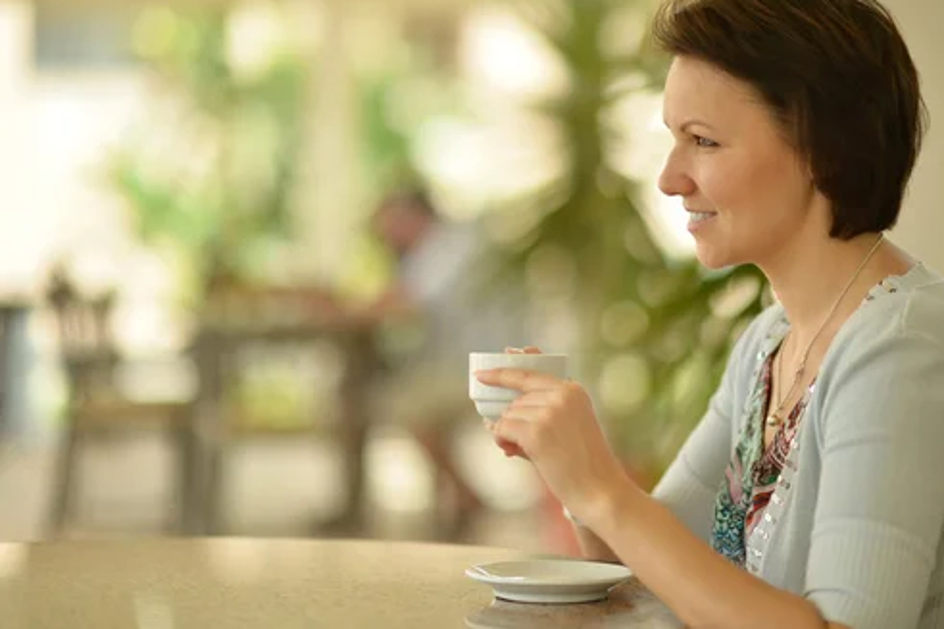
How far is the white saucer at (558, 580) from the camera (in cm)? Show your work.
Edges: (466, 575), (632, 575)
Real span ≈ 14.7 cm
Span in the image = 632 - 466 = 166 px
Focal length ≈ 3750 px
Distance = focal length * real span / span in the image = 3750 * 14.7 / 166 = 332.1 cm
